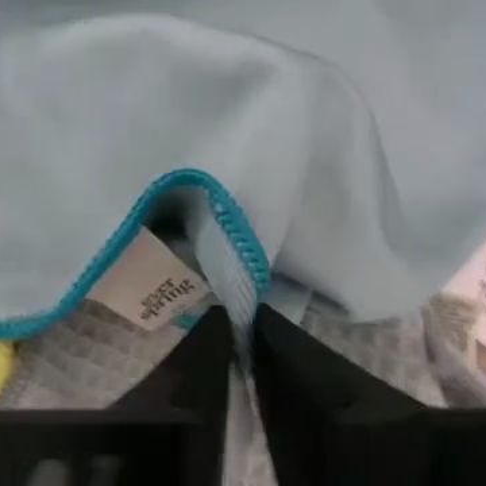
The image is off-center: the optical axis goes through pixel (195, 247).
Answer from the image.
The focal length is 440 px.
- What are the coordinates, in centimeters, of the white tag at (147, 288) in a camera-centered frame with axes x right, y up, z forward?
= (-1.3, -1.1, 12.3)
